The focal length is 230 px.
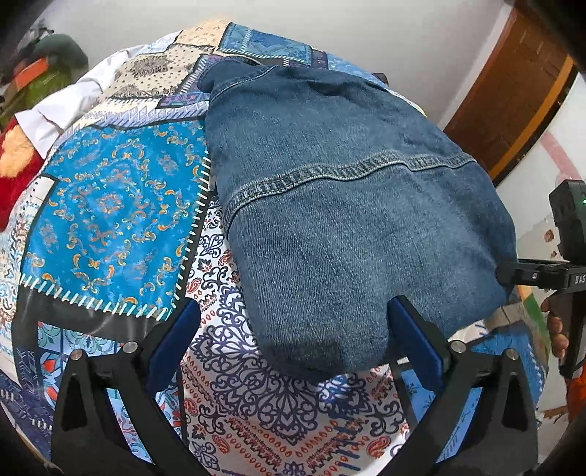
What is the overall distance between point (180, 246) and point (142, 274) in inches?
2.13

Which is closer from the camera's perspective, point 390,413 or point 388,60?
point 390,413

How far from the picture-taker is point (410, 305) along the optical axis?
9.1 centimetres

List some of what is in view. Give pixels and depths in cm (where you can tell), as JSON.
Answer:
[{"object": "white cloth", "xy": [62, 106]}, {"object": "denim garment", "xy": [341, 205], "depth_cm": 12.4}, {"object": "brown wooden door", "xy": [513, 92]}, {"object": "patchwork bedspread", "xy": [110, 205], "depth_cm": 20.3}]

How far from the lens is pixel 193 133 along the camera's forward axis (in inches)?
10.17

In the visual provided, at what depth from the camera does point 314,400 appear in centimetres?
11.7

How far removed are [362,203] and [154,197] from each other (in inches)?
9.46

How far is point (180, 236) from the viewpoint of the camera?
0.729 ft

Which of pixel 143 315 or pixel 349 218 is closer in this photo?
pixel 349 218

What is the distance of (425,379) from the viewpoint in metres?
0.062

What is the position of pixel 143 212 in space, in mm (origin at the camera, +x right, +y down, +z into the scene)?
(-180, -28, 225)

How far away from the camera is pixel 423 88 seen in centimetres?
140.0

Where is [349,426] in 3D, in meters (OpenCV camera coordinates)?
(0.035, 0.121, 0.101)

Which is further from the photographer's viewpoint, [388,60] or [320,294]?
[388,60]

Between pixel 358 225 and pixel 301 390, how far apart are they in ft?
0.366

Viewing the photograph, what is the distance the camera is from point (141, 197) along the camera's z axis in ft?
0.757

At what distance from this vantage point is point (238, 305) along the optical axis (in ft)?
0.567

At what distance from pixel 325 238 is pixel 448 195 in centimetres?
10.5
